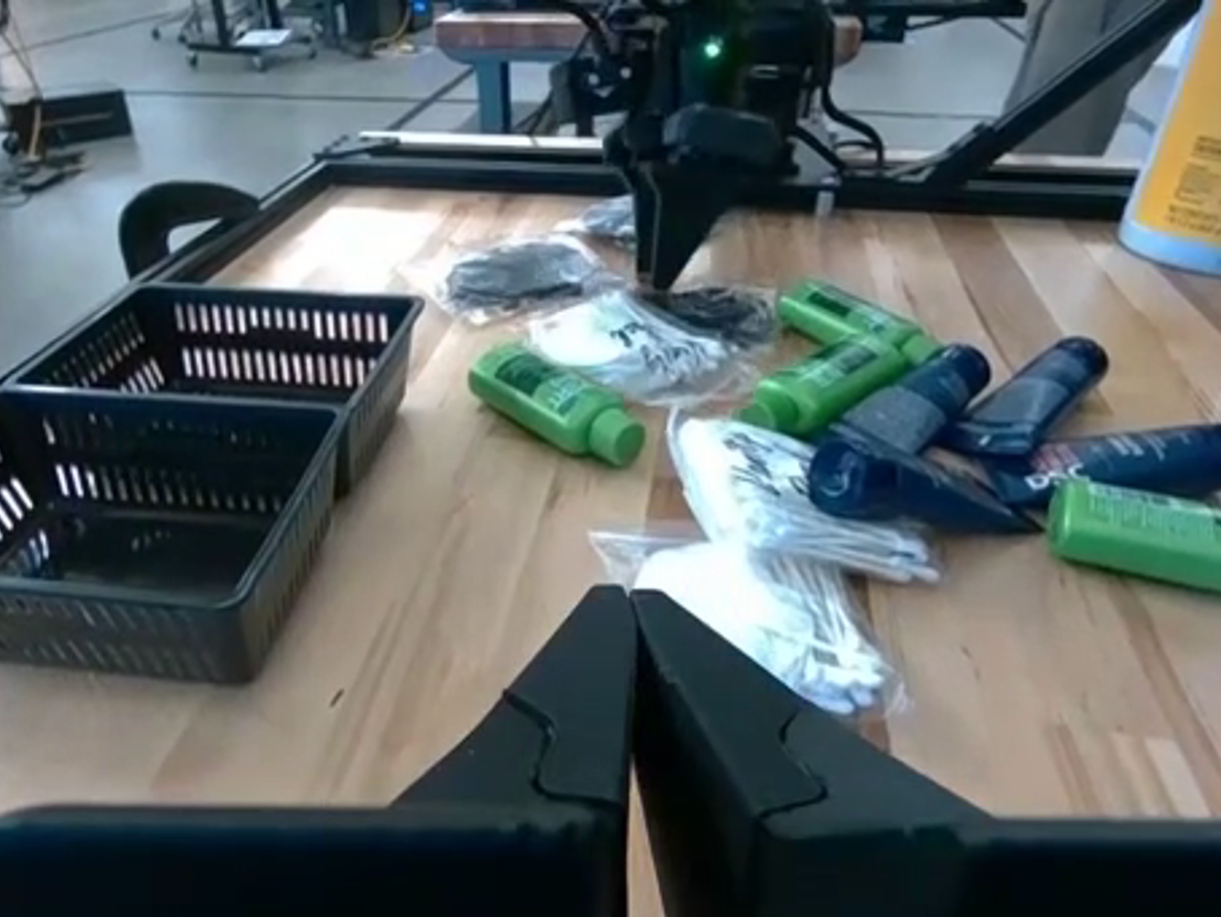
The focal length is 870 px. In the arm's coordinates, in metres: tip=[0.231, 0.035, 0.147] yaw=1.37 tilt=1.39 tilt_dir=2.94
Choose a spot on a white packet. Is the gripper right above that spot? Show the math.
White packet: pixel (767, 595)
Spot straight below the gripper: below the picture
Error right in the picture ≈ 0.066 m
Error up in the picture ≈ 0.159 m
Picture right, in the arm's axes = (cos(yaw), sin(yaw)) = (cos(1.37), sin(1.37)) = (0.199, 0.980)
Picture up, in the arm's axes = (-sin(yaw), cos(yaw)) = (-0.980, 0.199)
Move = error right × picture right + error up × picture up = 0.066 × (0.199, 0.980) + 0.159 × (-0.980, 0.199) = (-0.143, 0.096) m
New position = tip + move = (0.231, 0.035) + (-0.143, 0.096) = (0.088, 0.131) m
Distance to move = √((-0.143)² + 0.096²) = 0.172 m
Lined up (within 0.02 m)? 0.172 ≥ 0.02, so no
